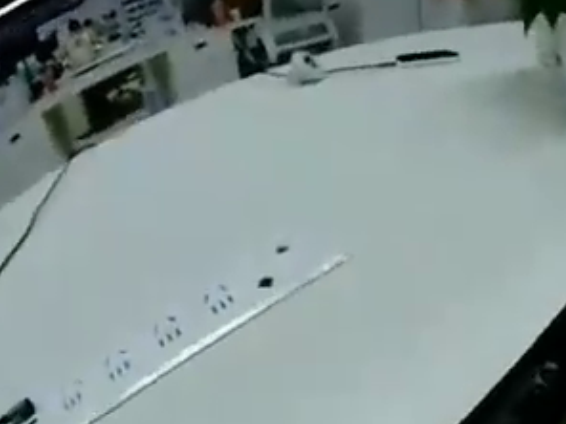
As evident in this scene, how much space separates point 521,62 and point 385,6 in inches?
71.43

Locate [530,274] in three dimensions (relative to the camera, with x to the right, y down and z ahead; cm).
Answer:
(16.1, 3.9, 22.7)

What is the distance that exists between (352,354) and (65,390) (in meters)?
0.214

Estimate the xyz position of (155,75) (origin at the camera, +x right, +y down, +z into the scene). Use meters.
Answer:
(-0.773, -0.789, 2.193)

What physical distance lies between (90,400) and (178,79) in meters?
2.114

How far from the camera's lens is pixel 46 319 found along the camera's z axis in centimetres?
32.4

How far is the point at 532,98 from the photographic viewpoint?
0.468 metres

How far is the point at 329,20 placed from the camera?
2335 mm

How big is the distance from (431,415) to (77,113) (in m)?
2.623

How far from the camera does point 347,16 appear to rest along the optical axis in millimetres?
2434

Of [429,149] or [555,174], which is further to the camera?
[429,149]

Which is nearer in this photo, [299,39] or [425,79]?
[425,79]

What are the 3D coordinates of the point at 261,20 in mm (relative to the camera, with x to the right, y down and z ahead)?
(-184, -1108, 2174)

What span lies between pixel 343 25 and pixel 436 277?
2.604 meters

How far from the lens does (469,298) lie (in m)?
0.225

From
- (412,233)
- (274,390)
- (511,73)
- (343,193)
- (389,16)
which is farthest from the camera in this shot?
(389,16)

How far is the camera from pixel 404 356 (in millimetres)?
206

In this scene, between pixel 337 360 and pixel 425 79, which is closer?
pixel 337 360

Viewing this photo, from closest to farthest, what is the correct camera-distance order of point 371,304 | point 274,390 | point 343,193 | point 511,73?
1. point 274,390
2. point 371,304
3. point 343,193
4. point 511,73

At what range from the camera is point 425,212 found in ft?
1.011

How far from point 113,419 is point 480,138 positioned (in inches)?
16.64

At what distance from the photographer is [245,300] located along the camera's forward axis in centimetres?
27.6

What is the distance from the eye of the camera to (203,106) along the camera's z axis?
71.7 centimetres
